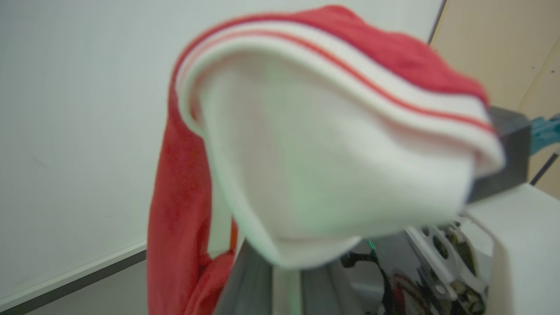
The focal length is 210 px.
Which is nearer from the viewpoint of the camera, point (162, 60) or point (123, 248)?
point (162, 60)

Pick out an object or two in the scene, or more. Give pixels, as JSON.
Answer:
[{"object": "cloth", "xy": [333, 166]}]

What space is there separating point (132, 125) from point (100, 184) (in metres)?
0.15

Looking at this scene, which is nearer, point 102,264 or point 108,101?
point 108,101

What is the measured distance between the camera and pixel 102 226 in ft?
1.69

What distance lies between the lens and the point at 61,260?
1.578 ft

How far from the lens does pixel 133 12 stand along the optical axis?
1.239 ft

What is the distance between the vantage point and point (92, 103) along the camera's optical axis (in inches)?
15.70

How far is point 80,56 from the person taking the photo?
0.36 metres

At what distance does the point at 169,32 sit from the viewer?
1.414 ft

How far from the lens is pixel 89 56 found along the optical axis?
364 mm

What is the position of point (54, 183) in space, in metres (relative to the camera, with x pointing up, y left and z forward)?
(-0.030, 0.453, 0.410)

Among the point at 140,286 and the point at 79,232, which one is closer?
the point at 79,232

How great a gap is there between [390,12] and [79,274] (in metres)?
1.38

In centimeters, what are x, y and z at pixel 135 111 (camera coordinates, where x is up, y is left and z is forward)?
(12.3, 31.1, 45.6)

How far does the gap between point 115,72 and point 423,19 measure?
53.05 inches

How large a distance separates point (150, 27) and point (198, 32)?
9.9 centimetres

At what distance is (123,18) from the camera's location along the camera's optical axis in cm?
37.3
